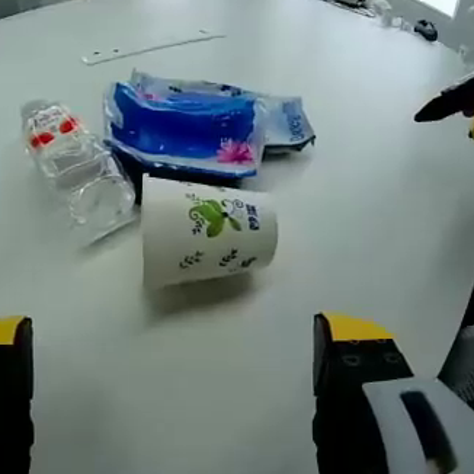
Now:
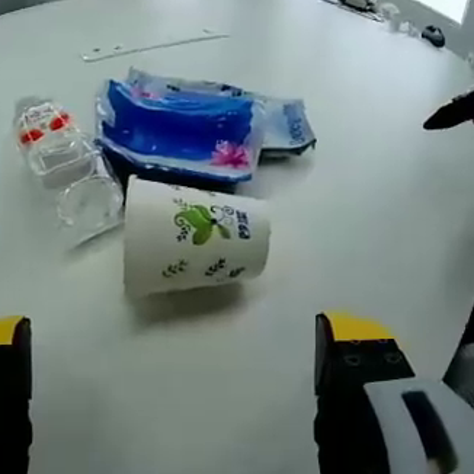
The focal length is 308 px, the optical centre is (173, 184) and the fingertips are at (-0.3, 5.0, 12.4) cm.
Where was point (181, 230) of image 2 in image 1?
[195, 224]
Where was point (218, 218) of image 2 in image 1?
[229, 212]
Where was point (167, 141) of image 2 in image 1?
[173, 141]
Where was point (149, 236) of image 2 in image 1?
[166, 230]
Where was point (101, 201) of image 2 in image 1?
[112, 199]
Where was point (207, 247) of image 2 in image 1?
[220, 239]
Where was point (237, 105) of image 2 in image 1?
[240, 104]
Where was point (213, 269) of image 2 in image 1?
[226, 260]
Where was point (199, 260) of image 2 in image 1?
[214, 252]
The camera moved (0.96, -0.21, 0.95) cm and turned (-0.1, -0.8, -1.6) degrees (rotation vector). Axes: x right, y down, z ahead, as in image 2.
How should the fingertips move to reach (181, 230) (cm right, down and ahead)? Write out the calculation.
Match in image 1: (195, 224)
Lens distortion: small
Without the rotation = (195, 224) rotated by (0.1, 0.8, 1.6) degrees = (198, 224)
Disparity in x = 198 - 181 = 17 px
Pixels from centre = 198 - 173 = 25 px
Depth = (focal length × move right - pixels from centre × move ahead) / disparity = (308 × 0.96 - 25 × 0.95) / 17 = (295.68 - 23.75) / 17 = 271.93 / 17 = 16.0 cm
Right of the camera = (x - centre x) × depth / focal length = (181 - 173) × 16.0 / 308 = 0.4 cm
Down from the camera = (y - centre y) × depth / focal length = (230 - 184) × 16.0 / 308 = 2.4 cm
Offset = (right, down, depth) - fingertips = (0.4, 2.4, 16.0) - (-0.3, 5.0, 12.4) = (0.7, -2.6, 3.6) cm
Is that point where the fingertips would close? no
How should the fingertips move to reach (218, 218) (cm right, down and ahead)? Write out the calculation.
Match in image 1: (229, 212)
Lens distortion: small
Without the rotation = (229, 212) rotated by (0.1, 0.8, 1.6) degrees = (233, 213)
Disparity in x = 233 - 218 = 15 px
Pixels from centre = 233 - 173 = 60 px
Depth = (focal length × move right - pixels from centre × move ahead) / disparity = (308 × 0.96 - 60 × 0.95) / 15 = (295.68 - 57) / 15 = 238.68 / 15 = 15.9 cm
Right of the camera = (x - centre x) × depth / focal length = (218 - 173) × 15.9 / 308 = 2.3 cm
Down from the camera = (y - centre y) × depth / focal length = (218 - 184) × 15.9 / 308 = 1.8 cm
Offset = (right, down, depth) - fingertips = (2.3, 1.8, 15.9) - (-0.3, 5.0, 12.4) = (2.6, -3.2, 3.5) cm
Is that point where the fingertips would close? no
